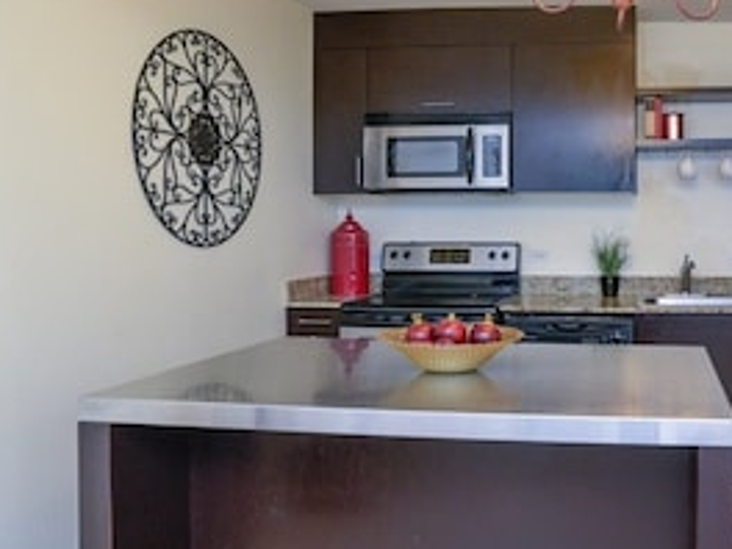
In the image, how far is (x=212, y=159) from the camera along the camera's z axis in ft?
10.9

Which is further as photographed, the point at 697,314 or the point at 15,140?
the point at 697,314

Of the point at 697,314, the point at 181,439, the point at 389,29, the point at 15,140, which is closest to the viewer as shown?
the point at 181,439

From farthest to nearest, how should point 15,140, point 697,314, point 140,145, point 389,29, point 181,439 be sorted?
point 389,29
point 697,314
point 140,145
point 15,140
point 181,439

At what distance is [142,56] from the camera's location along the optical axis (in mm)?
2936

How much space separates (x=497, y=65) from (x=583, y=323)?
4.35ft

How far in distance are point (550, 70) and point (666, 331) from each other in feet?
4.50

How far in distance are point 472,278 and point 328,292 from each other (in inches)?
29.0

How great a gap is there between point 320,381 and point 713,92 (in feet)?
9.02

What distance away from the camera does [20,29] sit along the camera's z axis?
247 cm

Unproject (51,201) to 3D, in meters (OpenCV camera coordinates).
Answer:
(-0.85, -0.22, 2.60)

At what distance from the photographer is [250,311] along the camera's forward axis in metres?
3.67

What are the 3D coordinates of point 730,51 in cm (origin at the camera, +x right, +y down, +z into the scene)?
(189, -117, 388)

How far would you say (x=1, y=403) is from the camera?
2.47m

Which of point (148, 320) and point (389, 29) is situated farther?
point (389, 29)

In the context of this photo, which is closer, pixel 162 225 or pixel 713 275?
pixel 162 225

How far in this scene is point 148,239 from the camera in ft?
9.88

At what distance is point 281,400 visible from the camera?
1.71 meters

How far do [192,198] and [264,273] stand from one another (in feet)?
2.12

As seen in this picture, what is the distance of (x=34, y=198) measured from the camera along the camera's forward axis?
100 inches

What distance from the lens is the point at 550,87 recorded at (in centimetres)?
381

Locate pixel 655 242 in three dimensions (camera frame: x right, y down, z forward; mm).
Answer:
(1511, -165, 4032)

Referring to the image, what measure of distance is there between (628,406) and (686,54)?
303 centimetres
